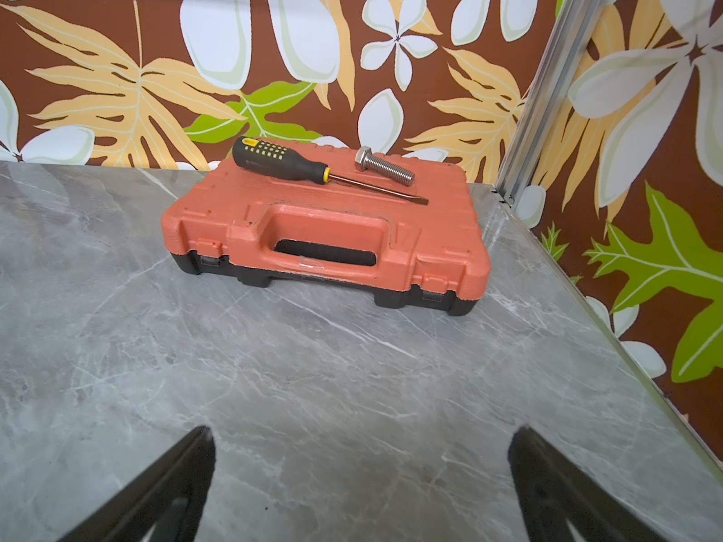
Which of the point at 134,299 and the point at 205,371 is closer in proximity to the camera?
the point at 205,371

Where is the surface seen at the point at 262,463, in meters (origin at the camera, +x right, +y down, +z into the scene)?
(-0.057, 0.103, 0.175)

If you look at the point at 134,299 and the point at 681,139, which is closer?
the point at 134,299

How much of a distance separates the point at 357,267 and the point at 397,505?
14.4 centimetres

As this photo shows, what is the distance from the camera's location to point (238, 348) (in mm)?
227

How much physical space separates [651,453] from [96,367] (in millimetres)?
373

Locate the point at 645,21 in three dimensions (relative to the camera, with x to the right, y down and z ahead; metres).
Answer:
(0.288, -0.236, 0.308)

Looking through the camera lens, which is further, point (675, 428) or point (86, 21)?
point (86, 21)

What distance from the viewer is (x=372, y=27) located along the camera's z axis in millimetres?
372

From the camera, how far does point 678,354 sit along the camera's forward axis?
27.5 centimetres

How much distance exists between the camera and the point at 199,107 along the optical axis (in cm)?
40.9

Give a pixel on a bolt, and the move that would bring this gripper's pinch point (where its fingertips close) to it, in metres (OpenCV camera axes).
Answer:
(383, 163), offset (0.023, -0.154, 0.219)

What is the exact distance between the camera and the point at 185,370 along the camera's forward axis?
0.211 meters

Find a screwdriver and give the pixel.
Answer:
(300,165)

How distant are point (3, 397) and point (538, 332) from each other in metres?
0.383

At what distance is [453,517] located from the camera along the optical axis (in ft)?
0.543

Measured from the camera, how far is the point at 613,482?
0.185 meters

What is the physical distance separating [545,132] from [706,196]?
0.223 m

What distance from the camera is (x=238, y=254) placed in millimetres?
240
